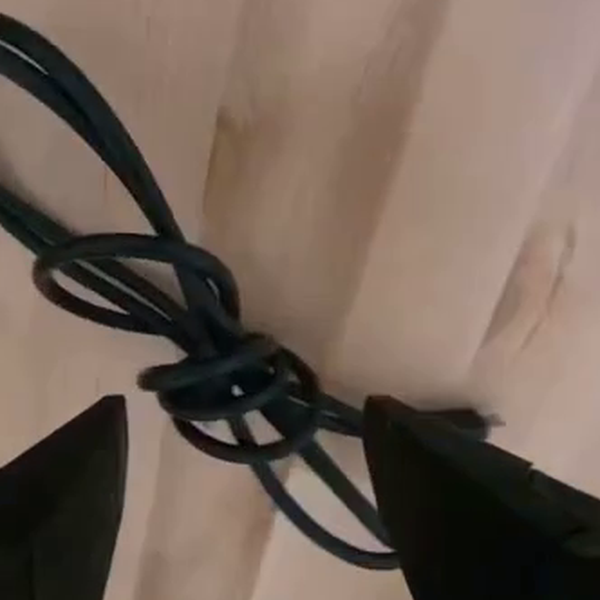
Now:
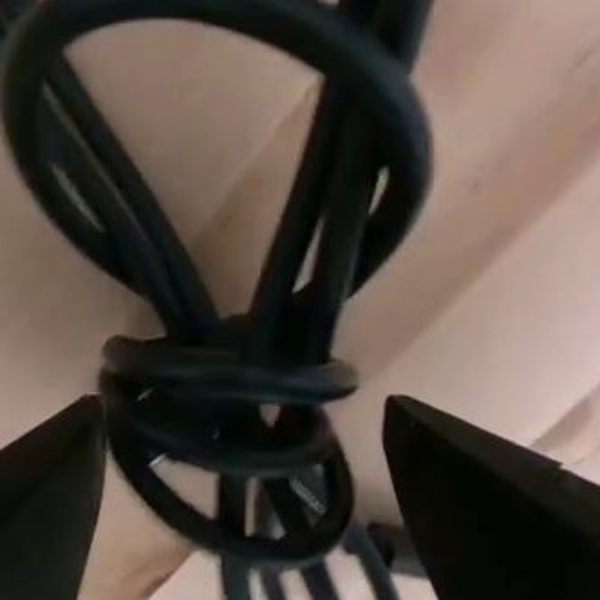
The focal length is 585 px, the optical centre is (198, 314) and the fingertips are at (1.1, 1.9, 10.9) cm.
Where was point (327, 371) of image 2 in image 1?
[252, 345]
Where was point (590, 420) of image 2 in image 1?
[524, 291]
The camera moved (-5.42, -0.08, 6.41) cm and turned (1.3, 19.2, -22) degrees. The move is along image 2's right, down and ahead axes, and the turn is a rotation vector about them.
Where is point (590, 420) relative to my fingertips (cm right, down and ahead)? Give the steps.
Same point in image 1: (524, 291)
Lens distortion: small
With the camera's turn undone = (524, 291) rotated by (-1.3, -19.2, 22) degrees = (289, 381)
Disparity in x = 289 - 590 = -301 px
Pixels from centre = 289 - 198 = 91 px
Depth = (focal length * move right - pixels from centre * move ahead) / disparity = (585 * (-5.42) - 91 * 6.41) / (-301) = (-3170.7 - 583.31) / (-301) = -3754.01 / (-301) = 12.5 cm
Right of the camera = (x - centre x) * depth / focal length = (590 - 198) * 12.5 / 585 = 8.4 cm
Down from the camera = (y - centre y) * depth / focal length = (420 - 314) * 12.5 / 585 = 2.3 cm
Offset = (right, down, depth) - fingertips = (8.4, 2.3, 12.5) - (1.1, 1.9, 10.9) = (7.3, 0.4, 1.6) cm
Between the fingers? no
